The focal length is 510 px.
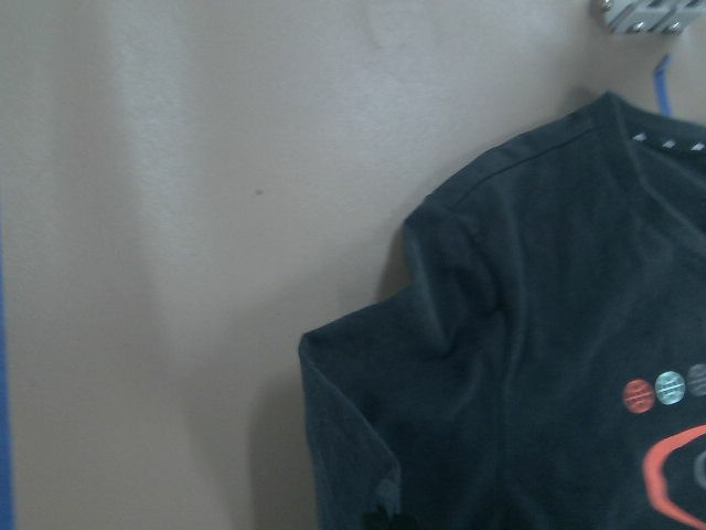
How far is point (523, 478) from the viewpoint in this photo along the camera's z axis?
260 millimetres

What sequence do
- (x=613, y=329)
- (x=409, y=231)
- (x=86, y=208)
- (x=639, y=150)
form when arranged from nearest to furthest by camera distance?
(x=86, y=208) → (x=409, y=231) → (x=613, y=329) → (x=639, y=150)

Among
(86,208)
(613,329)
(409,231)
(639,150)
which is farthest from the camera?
(639,150)

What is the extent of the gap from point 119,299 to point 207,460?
0.273 ft

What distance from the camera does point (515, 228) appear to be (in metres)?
0.288

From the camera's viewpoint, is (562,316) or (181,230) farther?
(562,316)

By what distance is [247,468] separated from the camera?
23.3 cm

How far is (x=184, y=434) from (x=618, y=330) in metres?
0.242

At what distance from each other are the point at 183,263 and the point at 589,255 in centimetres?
23.0

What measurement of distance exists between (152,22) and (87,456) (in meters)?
0.215

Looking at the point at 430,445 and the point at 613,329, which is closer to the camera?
the point at 430,445

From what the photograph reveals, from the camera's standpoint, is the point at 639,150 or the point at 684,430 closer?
the point at 684,430

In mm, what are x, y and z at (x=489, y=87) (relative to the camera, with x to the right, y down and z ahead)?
(84, -111, 317)

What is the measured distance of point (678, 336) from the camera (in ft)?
1.024

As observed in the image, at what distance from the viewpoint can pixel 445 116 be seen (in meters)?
0.304

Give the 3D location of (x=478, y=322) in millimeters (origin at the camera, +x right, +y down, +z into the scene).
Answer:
(66, 29, 273)

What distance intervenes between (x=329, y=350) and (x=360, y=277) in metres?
0.043

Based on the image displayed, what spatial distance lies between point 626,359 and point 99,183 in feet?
0.971

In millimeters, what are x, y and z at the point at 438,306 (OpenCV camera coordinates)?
(45, 20, 269)

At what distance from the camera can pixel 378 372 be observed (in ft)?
0.831

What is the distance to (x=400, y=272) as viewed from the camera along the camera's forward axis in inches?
10.84

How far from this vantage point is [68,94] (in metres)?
0.249

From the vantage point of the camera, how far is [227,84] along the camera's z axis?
0.892ft
